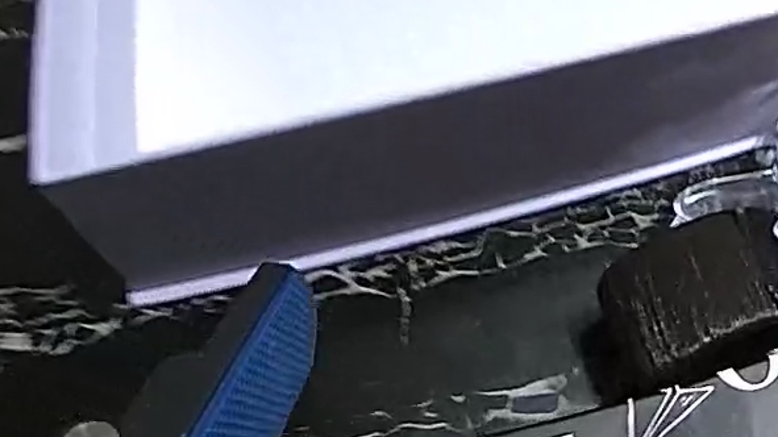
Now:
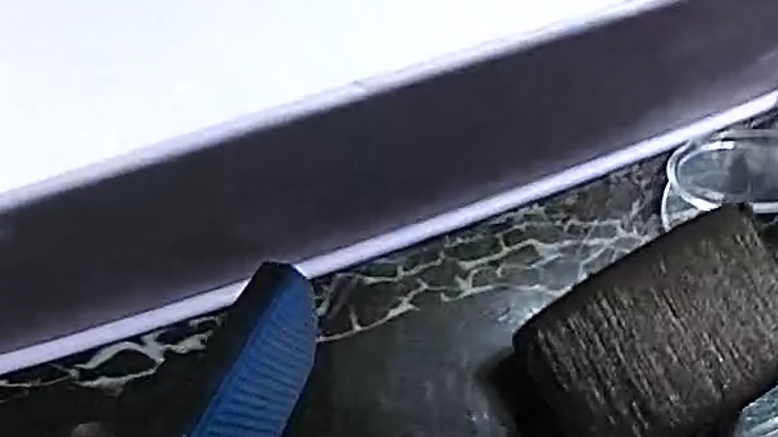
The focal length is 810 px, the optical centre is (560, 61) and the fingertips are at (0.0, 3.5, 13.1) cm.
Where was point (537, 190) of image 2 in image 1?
[637, 177]
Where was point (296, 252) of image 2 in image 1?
[462, 207]
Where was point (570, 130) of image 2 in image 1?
[660, 133]
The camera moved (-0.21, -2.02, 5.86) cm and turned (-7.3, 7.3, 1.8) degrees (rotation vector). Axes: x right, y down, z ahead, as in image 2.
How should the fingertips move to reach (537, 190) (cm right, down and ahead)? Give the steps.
In image 1: (637, 177)
Lens distortion: small
Corrected for the turn = (637, 177) rotated by (7.3, -7.3, -1.8) degrees = (535, 72)
Shift in y = 72 - 190 = -118 px
Pixels from centre = 72 - 61 = 11 px
Depth = (focal length * move down - pixels from centre * move ahead) / shift = (810 * (-2.02) - 11 * 5.86) / (-118) = (-1636.2 - 64.46) / (-118) = -1700.66 / (-118) = 14.4 cm
Right of the camera = (x - centre x) * depth / focal length = (537 - 560) * 14.4 / 810 = -0.4 cm
Down from the camera = (y - centre y) * depth / focal length = (190 - 61) * 14.4 / 810 = 2.3 cm
From the fingertips = (right, down, depth) - fingertips = (-0.4, 2.3, 14.4) - (0.0, 3.5, 13.1) = (-0.4, -1.2, 1.3) cm
Between the fingers? no
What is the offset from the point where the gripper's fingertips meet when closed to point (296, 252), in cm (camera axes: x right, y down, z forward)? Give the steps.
In image 1: (462, 207)
Lens distortion: large, but it has little effect on this depth
Corrected for the turn = (462, 207) rotated by (7.3, -7.3, -1.8) degrees = (360, 109)
Shift in y = 109 - 252 = -143 px
Pixels from centre = 109 - 61 = 48 px
Depth = (focal length * move down - pixels from centre * move ahead) / shift = (810 * (-2.02) - 48 * 5.86) / (-143) = (-1636.2 - 281.28) / (-143) = -1917.48 / (-143) = 13.4 cm
Right of the camera ~ -4.6 cm
Down from the camera ~ 3.3 cm
From the fingertips = (right, down, depth) - fingertips = (-4.6, 3.3, 13.4) - (0.0, 3.5, 13.1) = (-4.6, -0.2, 0.3) cm
Between the fingers? maybe
